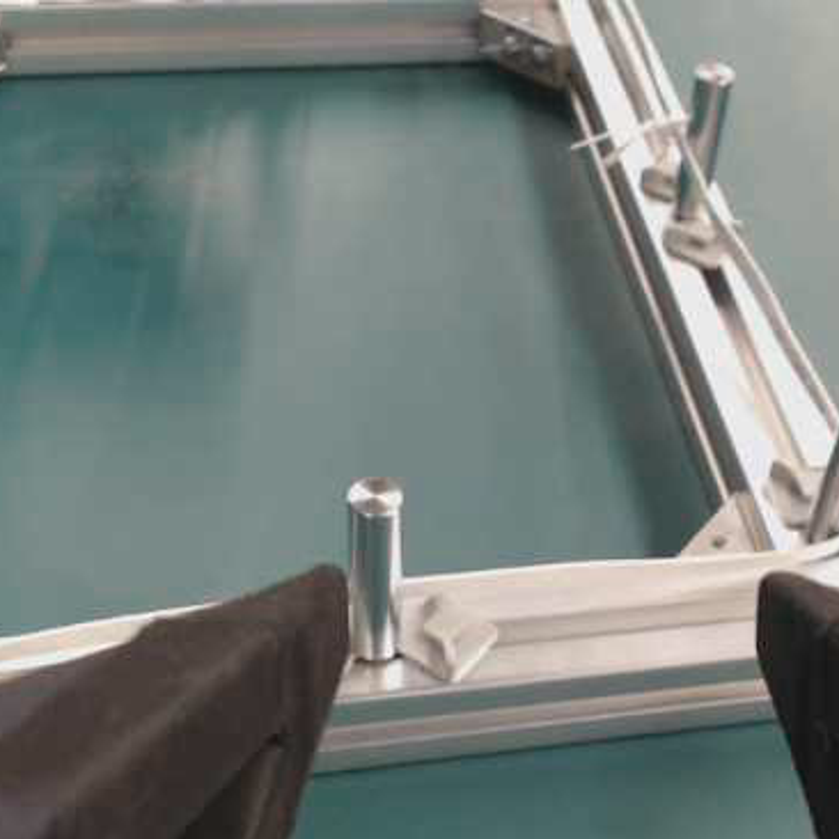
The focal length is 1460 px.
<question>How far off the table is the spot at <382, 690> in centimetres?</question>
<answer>About 3.0 centimeters.</answer>
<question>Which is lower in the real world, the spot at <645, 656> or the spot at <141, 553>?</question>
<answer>The spot at <141, 553>.</answer>
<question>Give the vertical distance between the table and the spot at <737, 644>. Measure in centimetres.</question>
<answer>About 2.6 centimeters.</answer>
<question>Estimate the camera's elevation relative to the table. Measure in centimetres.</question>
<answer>About 30.9 centimeters.</answer>
